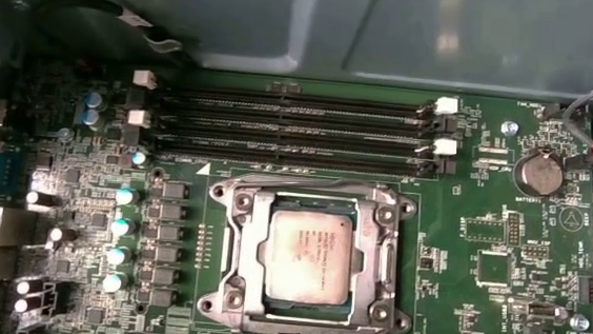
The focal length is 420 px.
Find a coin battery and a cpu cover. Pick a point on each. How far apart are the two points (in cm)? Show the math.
Coin battery: pixel (536, 172), depth: about 20.6 cm
Cpu cover: pixel (238, 253), depth: about 20.0 cm
Offset across the image: about 15.4 cm
Depth offset = 20.6 - 20.0 = 0.6 cm
Distance = sqrt(offset across the image^2 + depth offset^2) = sqrt(15.4^2 + 0.6^2) = 15.4 cm
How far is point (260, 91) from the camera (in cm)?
21.2
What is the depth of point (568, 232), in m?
0.21
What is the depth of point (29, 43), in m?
0.20
